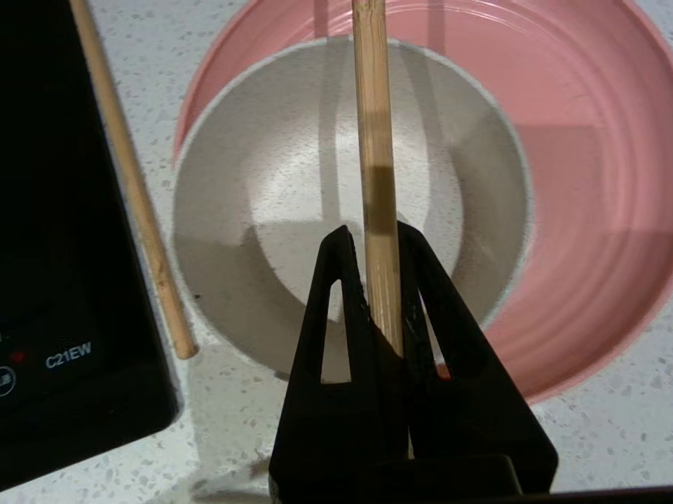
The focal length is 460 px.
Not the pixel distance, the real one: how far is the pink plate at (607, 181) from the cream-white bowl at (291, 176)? roughly 12.7 cm
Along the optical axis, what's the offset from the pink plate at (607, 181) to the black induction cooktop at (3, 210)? 4.4 cm farther.
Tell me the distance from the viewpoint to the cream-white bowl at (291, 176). About 19.8 cm.
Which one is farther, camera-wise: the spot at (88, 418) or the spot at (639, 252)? I'd go with the spot at (88, 418).
